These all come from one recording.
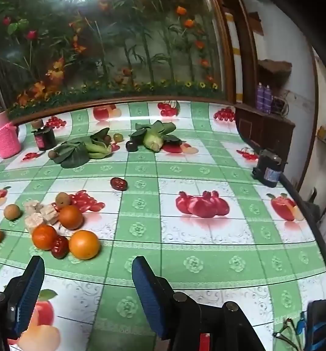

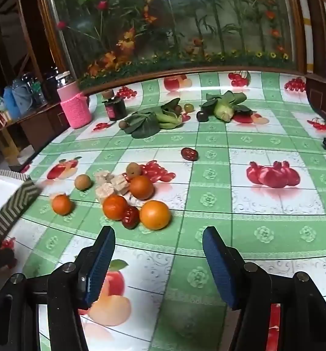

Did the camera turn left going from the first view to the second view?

Yes

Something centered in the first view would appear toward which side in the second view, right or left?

Right

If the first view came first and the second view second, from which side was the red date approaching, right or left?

Left

